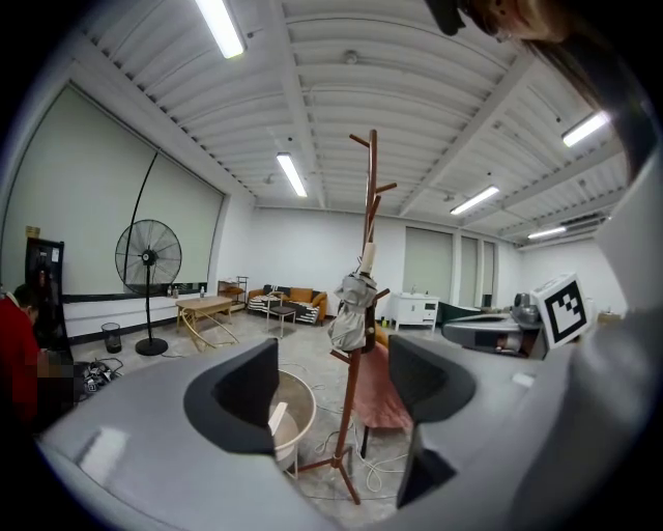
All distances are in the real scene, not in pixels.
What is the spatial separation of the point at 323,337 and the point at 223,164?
11.861 feet

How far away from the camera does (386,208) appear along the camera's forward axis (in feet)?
11.452

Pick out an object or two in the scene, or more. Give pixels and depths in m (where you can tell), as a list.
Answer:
- tall brown wooden coat stand (372, 196)
- cream handle (368, 257): 0.445 m

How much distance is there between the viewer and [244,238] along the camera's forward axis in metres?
3.517

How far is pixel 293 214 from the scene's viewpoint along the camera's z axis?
12.195 ft

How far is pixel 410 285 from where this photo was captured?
11.381 feet

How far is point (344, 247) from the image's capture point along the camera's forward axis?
358.3cm

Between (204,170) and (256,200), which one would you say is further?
(256,200)

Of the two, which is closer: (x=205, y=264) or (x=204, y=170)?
(x=204, y=170)

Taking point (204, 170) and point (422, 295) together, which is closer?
point (204, 170)

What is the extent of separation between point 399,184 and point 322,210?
1833 mm

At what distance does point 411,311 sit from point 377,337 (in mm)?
2906

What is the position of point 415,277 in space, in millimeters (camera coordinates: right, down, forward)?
(1974, 339, 3482)

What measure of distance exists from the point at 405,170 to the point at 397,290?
2.500 metres

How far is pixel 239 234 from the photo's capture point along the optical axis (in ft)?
10.838

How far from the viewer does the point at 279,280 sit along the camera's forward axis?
3577mm

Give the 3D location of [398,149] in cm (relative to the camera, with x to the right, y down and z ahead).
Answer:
(87.7, -154.1, 175.3)

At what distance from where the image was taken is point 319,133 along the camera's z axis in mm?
1651
